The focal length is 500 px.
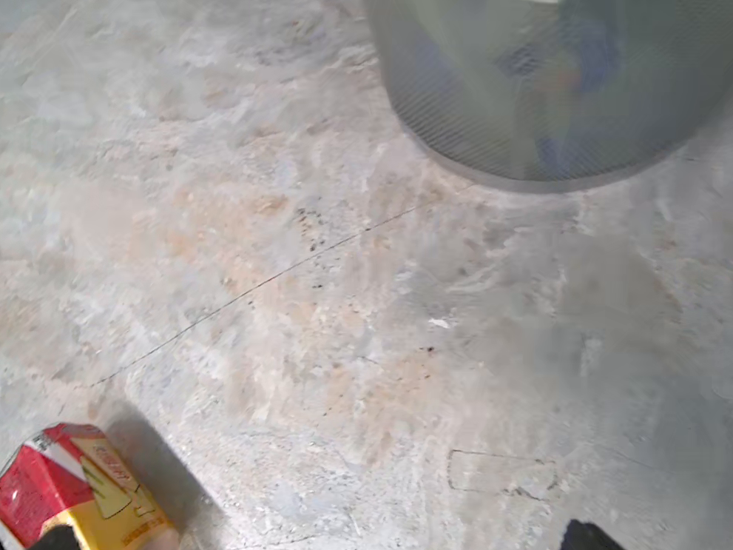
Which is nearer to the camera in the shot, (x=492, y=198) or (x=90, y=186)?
(x=492, y=198)

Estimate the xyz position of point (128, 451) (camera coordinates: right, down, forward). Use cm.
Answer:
(-15.6, 10.8, 31.3)

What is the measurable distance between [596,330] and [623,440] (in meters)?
0.054

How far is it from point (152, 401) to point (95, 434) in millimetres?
40

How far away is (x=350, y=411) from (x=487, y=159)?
15.8 cm

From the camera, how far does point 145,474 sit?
30.6cm

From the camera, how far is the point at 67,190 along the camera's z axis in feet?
1.276

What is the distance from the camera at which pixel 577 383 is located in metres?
0.283

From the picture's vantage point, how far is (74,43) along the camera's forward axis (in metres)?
0.441

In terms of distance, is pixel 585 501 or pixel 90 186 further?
pixel 90 186

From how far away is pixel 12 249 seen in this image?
381mm

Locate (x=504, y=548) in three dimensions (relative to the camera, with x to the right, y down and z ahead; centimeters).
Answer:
(6.8, 13.0, 26.5)

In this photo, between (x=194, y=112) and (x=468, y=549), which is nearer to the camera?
(x=468, y=549)

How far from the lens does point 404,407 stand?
0.294 metres

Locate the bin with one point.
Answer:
(546, 62)

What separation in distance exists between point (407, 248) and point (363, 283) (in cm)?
3.5

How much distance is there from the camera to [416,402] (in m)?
0.294

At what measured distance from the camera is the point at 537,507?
26.8 centimetres
